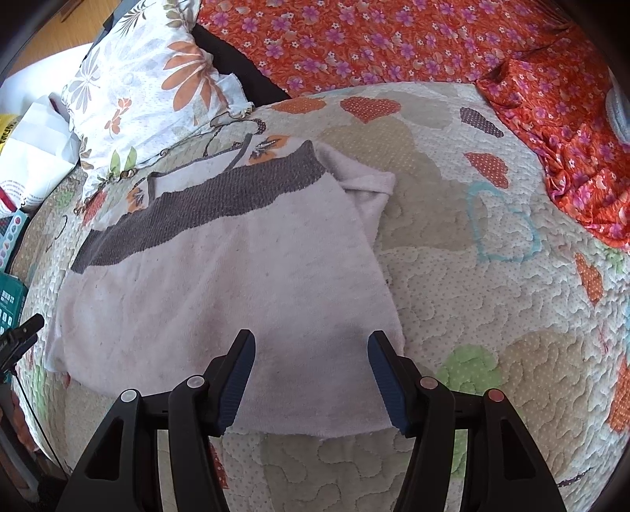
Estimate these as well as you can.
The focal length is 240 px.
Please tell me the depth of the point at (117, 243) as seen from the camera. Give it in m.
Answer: 0.214 m.
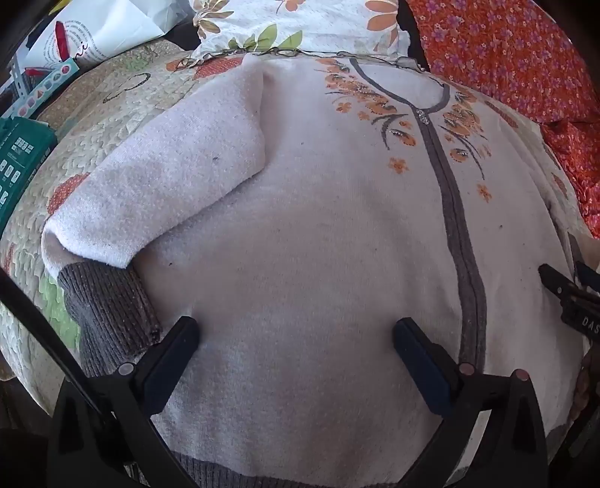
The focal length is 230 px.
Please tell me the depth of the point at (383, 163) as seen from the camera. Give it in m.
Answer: 0.158 m.
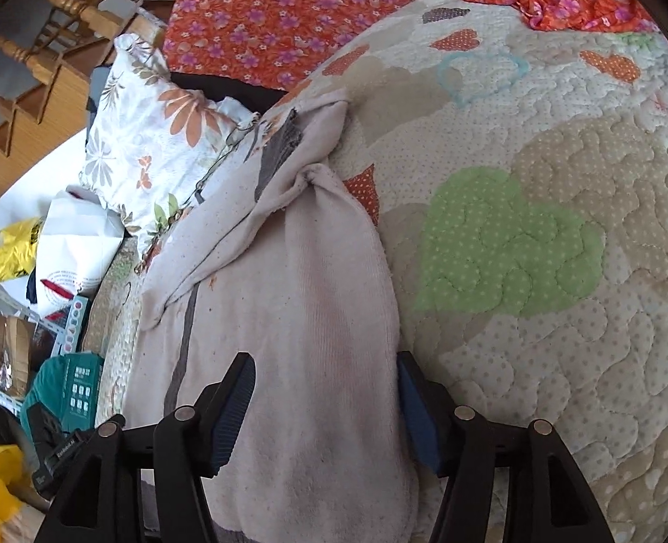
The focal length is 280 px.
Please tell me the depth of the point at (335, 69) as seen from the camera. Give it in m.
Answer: 0.339 m.
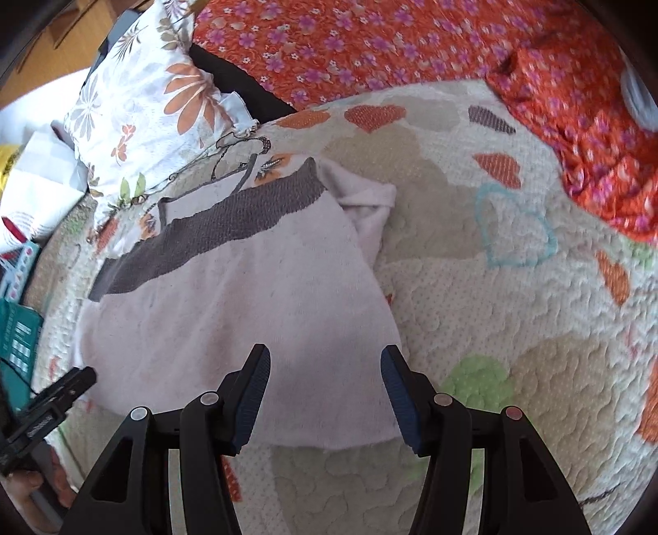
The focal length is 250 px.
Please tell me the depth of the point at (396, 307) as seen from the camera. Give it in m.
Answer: 0.172 m.
